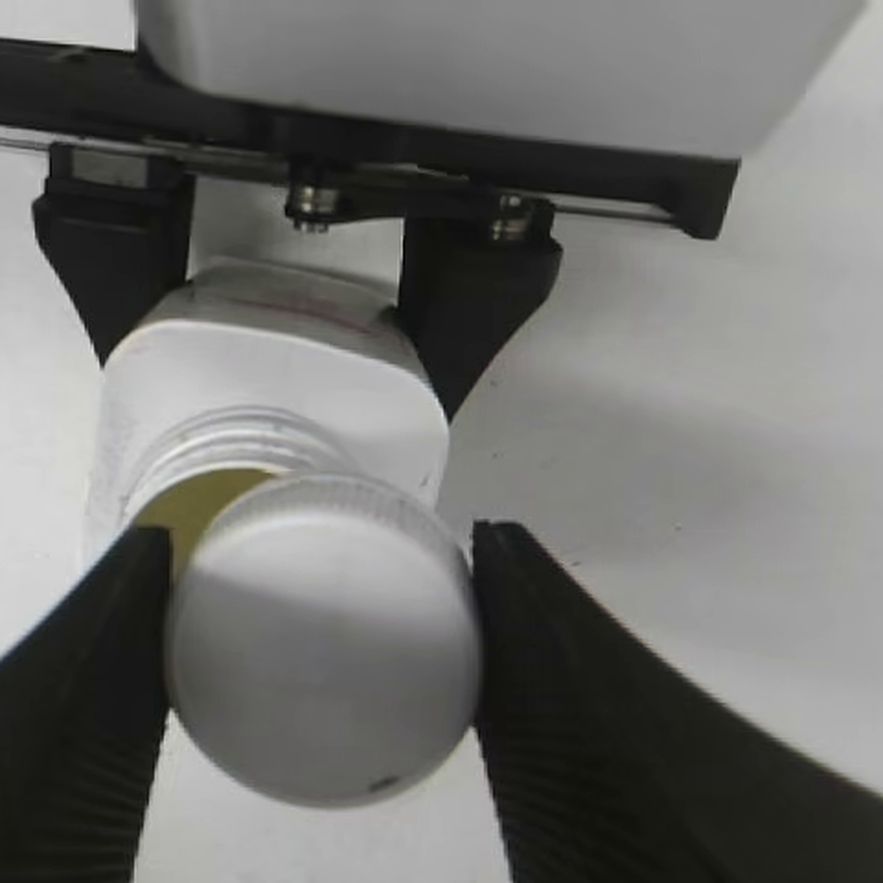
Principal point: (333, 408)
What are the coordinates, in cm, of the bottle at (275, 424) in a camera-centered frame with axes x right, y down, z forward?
(-0.9, 0.2, 13.6)

